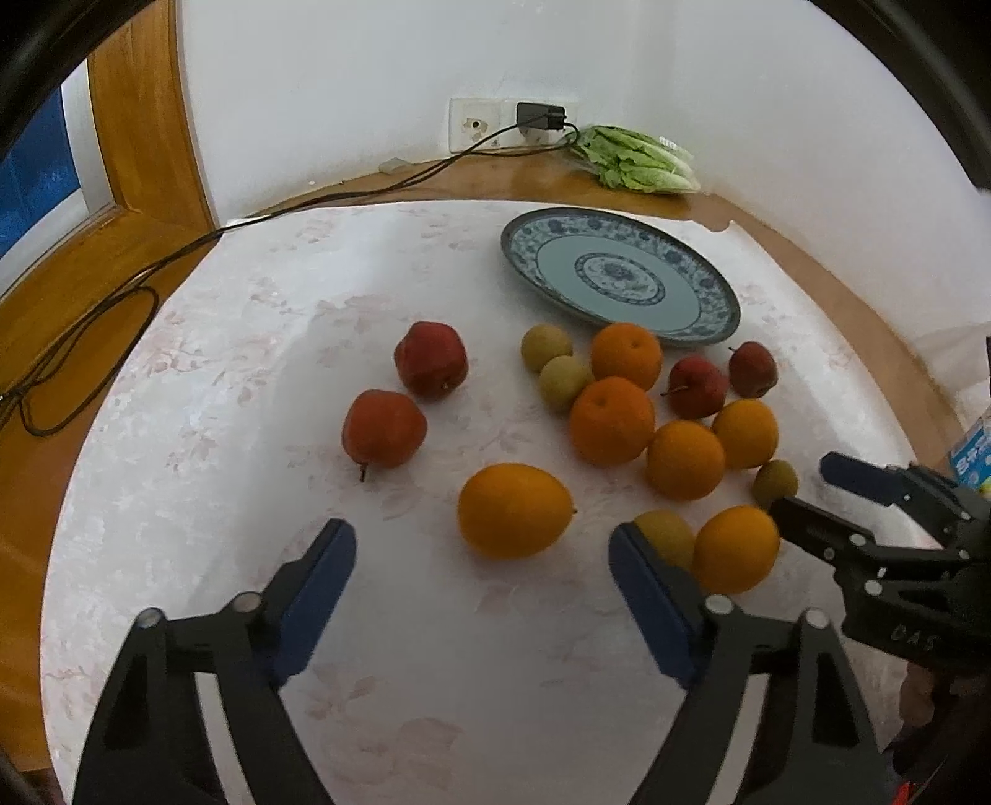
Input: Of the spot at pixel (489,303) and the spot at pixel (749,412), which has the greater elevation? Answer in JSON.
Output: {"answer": "spot at pixel (749,412)"}
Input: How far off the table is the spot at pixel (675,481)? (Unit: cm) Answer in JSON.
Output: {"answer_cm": 1.8}
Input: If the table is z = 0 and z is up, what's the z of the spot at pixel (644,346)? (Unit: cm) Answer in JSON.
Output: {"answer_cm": 3.1}
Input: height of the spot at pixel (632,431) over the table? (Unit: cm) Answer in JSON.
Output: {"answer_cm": 2.6}
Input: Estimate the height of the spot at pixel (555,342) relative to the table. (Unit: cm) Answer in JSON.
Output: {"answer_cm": 1.9}
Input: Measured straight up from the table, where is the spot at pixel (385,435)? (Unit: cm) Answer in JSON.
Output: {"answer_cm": 2.4}
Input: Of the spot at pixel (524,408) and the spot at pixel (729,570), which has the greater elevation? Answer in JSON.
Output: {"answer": "spot at pixel (729,570)"}
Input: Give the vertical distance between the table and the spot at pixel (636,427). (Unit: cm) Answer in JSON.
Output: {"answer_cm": 2.7}
